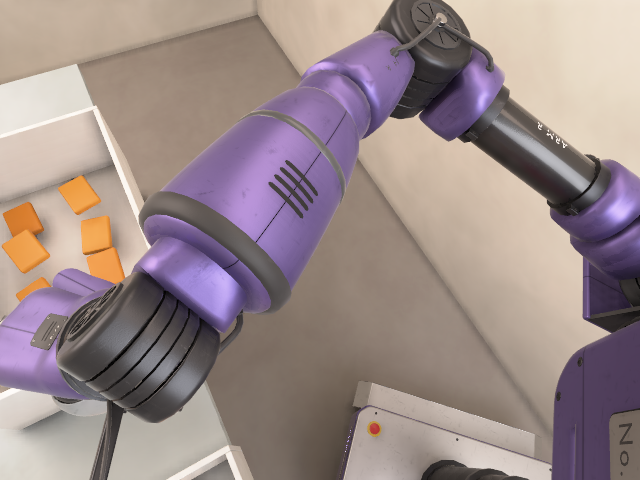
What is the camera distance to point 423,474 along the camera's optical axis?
51.85 inches

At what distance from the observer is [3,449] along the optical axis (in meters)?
0.901

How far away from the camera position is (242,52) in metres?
2.527

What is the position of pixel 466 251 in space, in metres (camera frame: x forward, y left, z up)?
(1.670, -0.585, -0.046)

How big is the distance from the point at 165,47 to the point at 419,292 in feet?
6.717

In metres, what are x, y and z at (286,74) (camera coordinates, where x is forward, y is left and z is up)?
(2.468, 0.198, 0.976)

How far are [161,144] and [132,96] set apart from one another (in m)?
0.388

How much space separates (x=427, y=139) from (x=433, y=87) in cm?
113.8

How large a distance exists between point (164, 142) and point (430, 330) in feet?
5.314

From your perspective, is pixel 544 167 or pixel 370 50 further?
pixel 544 167

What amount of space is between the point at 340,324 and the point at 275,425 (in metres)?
0.478

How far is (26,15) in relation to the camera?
207.6 cm

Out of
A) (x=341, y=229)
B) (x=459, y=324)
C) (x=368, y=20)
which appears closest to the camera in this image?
(x=368, y=20)

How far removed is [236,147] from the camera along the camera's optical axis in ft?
1.090

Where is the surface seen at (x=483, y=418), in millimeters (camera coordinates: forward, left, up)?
(1509, -590, -644)

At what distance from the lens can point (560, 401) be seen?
665 millimetres

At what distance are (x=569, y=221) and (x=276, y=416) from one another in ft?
4.497

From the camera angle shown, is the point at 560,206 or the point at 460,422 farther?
the point at 460,422

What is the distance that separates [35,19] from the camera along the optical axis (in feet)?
6.919

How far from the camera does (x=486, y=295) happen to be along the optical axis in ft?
5.478

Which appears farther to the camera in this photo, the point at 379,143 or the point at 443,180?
the point at 379,143

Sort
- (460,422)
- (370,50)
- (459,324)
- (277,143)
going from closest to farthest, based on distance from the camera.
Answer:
(277,143) → (370,50) → (460,422) → (459,324)

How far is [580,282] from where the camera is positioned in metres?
1.216
